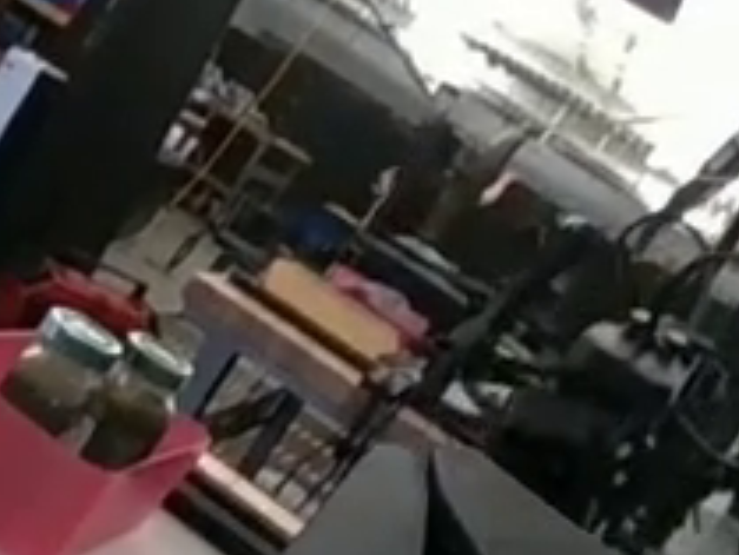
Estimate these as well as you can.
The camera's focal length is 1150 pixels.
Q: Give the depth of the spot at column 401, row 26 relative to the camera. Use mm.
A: The camera is 4926mm from the spot at column 401, row 26.
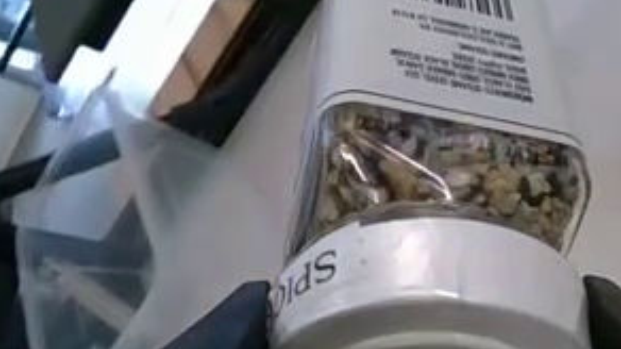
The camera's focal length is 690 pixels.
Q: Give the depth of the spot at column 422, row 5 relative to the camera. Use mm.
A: The camera is 119mm from the spot at column 422, row 5.
